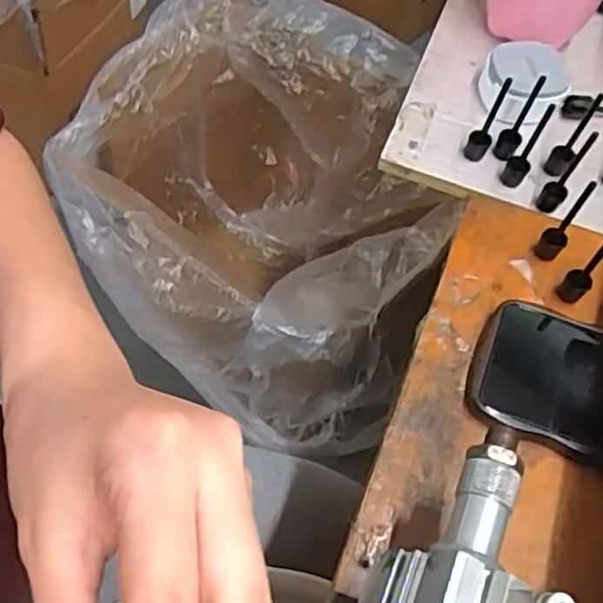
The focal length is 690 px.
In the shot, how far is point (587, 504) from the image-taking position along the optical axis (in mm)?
366

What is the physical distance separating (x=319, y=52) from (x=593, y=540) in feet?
2.311

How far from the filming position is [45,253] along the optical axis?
281mm

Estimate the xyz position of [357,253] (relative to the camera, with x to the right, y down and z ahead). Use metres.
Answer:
(0.063, -0.055, 0.823)

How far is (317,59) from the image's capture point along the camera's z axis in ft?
2.952

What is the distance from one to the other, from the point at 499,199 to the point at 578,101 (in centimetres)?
9.7

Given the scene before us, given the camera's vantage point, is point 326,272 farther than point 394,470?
Yes

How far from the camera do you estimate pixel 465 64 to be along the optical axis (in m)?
0.538

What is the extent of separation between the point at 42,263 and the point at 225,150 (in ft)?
2.825

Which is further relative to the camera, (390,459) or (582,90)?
(582,90)

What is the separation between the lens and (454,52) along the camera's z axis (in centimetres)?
54.4

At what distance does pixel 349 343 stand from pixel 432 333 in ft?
0.959

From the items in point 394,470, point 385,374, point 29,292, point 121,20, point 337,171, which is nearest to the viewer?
point 29,292

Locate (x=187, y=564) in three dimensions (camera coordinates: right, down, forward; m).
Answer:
(-0.026, 0.061, 0.154)

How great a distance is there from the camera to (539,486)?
367 millimetres

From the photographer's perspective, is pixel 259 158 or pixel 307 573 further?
pixel 259 158

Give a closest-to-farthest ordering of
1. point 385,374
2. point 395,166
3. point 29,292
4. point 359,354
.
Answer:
1. point 29,292
2. point 395,166
3. point 359,354
4. point 385,374

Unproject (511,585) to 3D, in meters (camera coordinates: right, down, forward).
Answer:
(0.075, 0.102, 0.250)

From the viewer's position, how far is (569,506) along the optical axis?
0.365 meters

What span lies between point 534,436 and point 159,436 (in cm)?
26.7

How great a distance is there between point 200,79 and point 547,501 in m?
0.760

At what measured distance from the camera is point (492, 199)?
18.58 inches

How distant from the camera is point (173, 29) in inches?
34.78
